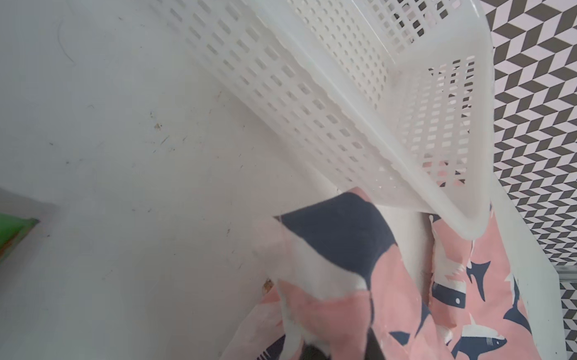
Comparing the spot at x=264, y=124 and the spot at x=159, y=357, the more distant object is the spot at x=264, y=124.
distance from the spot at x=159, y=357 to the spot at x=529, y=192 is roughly 67.7 cm
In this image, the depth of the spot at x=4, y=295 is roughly 13.0 cm.
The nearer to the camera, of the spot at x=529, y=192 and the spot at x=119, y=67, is the spot at x=119, y=67.
